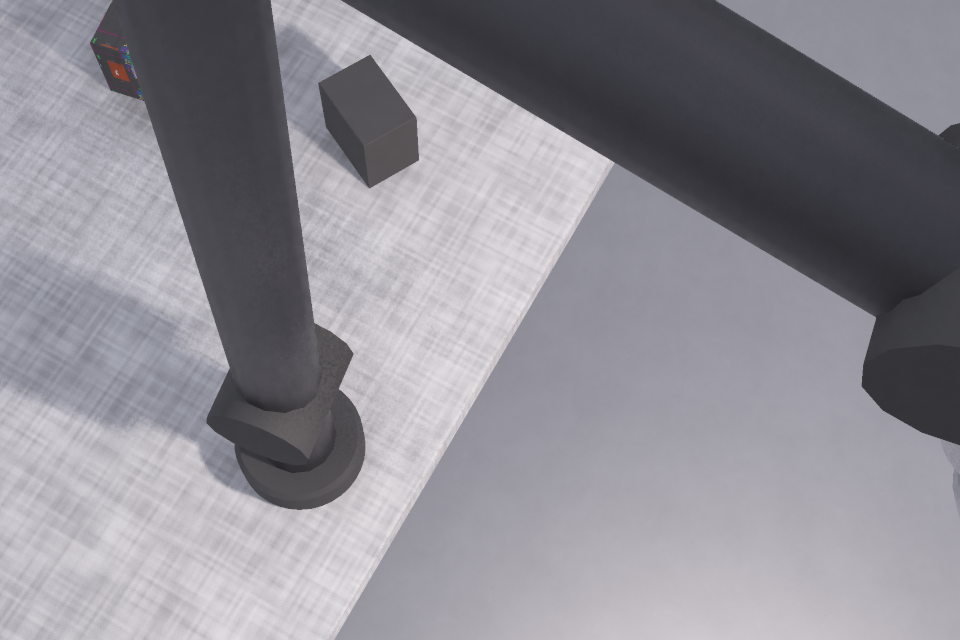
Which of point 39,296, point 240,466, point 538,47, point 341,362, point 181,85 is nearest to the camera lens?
point 538,47

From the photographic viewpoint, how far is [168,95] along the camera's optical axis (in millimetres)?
549

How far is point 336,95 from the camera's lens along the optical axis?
3.758ft

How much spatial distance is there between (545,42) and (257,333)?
419mm

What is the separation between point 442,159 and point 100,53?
300mm

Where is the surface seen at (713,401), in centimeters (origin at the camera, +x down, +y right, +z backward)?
(10.9, 31.1, -186.3)

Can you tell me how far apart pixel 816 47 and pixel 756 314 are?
446mm

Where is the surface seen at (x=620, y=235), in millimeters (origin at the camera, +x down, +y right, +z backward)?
(-118, 196, -1954)

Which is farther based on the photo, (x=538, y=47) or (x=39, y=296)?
(x=39, y=296)

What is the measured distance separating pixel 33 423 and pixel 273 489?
8.32 inches

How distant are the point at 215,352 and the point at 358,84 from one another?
249 millimetres

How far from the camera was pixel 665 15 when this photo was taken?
0.41m

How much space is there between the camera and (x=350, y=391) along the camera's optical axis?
1.13 meters

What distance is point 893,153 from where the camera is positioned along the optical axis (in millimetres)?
414

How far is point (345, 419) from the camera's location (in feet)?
3.55

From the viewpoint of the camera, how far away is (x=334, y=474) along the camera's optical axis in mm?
1064

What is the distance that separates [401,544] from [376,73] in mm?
800

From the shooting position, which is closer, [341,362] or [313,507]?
[341,362]

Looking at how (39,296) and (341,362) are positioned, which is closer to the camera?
(341,362)

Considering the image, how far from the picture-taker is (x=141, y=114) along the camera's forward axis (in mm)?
1221

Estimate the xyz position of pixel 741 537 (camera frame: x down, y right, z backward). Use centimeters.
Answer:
(27.9, 33.6, -179.4)

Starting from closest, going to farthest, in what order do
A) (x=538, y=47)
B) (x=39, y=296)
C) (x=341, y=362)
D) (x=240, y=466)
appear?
1. (x=538, y=47)
2. (x=341, y=362)
3. (x=240, y=466)
4. (x=39, y=296)

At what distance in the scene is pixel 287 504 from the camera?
3.519 ft
